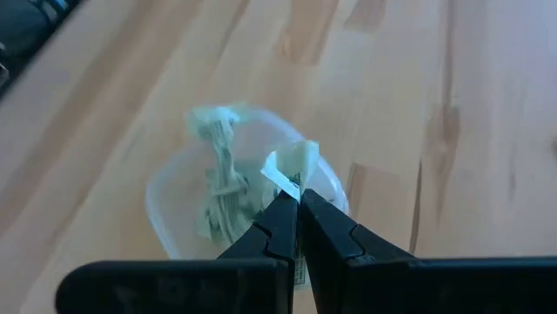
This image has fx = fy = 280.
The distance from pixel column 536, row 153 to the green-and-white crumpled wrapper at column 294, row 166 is 18.2 cm.
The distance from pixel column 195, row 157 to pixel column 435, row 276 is 19.0 cm.
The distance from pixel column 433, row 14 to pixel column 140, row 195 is 28.7 cm.
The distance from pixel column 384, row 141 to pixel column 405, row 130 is 1.8 cm.
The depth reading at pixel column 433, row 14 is 25.0 cm.
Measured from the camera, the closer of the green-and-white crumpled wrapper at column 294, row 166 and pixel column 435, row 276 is pixel column 435, row 276.
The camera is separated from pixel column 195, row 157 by 20.8 cm.
